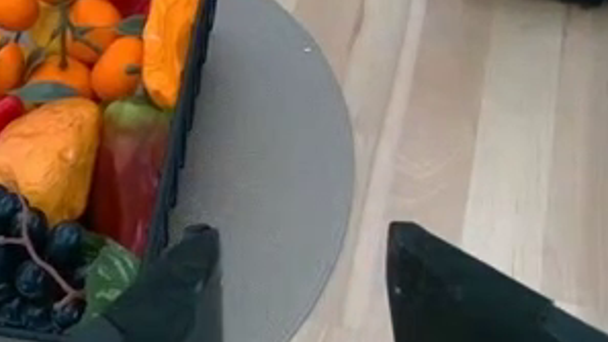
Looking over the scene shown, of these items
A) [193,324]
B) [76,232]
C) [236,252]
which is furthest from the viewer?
[236,252]

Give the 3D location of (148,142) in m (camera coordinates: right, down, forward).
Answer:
(-0.089, -0.016, 0.369)

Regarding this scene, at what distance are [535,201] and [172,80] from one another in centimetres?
23.7

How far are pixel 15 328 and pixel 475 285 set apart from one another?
0.841 ft

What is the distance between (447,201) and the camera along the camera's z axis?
1.420 feet

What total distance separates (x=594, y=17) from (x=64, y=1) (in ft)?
1.208

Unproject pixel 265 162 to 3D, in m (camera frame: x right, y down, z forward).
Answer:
(-0.028, -0.006, 0.449)

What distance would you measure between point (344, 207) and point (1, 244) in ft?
0.715

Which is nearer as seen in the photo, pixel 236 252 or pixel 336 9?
pixel 236 252

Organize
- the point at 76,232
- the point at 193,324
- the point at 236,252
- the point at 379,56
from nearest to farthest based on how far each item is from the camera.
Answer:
the point at 193,324, the point at 76,232, the point at 236,252, the point at 379,56

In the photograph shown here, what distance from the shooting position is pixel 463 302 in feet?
0.263

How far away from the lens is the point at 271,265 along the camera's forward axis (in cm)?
41.9

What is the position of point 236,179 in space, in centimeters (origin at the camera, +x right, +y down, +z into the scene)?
(-4.7, 0.5, 44.4)

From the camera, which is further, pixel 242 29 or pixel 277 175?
pixel 242 29

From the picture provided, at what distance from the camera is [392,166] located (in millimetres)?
445

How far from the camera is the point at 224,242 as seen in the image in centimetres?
42.6

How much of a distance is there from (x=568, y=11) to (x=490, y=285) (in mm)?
456

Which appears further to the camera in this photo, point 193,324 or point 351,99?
point 351,99

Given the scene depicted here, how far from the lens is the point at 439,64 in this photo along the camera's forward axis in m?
0.478

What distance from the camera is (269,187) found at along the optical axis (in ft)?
1.448

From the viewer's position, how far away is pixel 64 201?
1.147 ft

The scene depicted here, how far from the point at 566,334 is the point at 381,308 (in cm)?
34.0

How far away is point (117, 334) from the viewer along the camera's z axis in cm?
6.8
